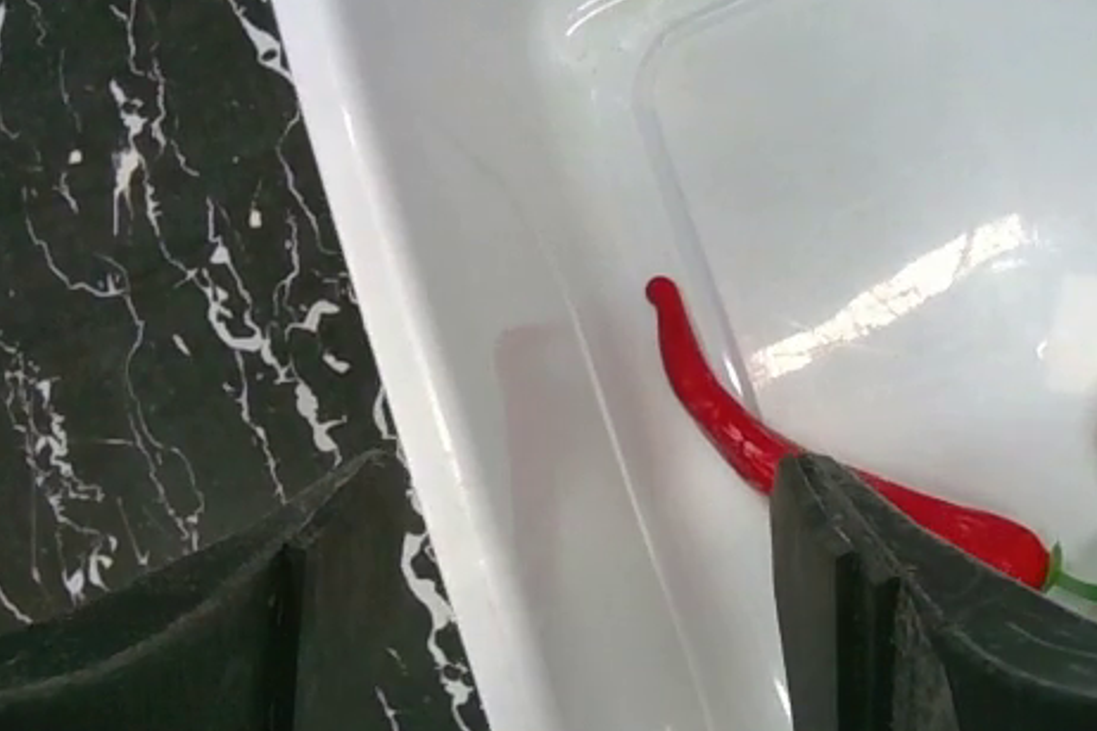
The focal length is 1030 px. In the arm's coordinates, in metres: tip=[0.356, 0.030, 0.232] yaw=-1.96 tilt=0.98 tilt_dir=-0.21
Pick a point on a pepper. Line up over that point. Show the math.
Pepper: at (687, 366)
Where the gripper would land: (763, 448)
Offset right in the image ≈ -0.023 m
Offset up in the image ≈ 0.028 m
Image right, in the arm's axes = (cos(yaw), sin(yaw)) = (cos(-1.96), sin(-1.96)) = (-0.379, -0.925)
Image up, in the arm's axes = (-sin(yaw), cos(yaw)) = (0.925, -0.379)
Move = offset right × image right + offset up × image up = -0.023 × (-0.379, -0.925) + 0.028 × (0.925, -0.379) = (0.035, 0.011) m
New position = tip + move = (0.356, 0.030) + (0.035, 0.011) = (0.391, 0.041) m
Distance to move = √(0.035² + 0.011²) = 0.037 m
Lined up to begin with (within 0.02 m)? 0.037 ≥ 0.02, so no
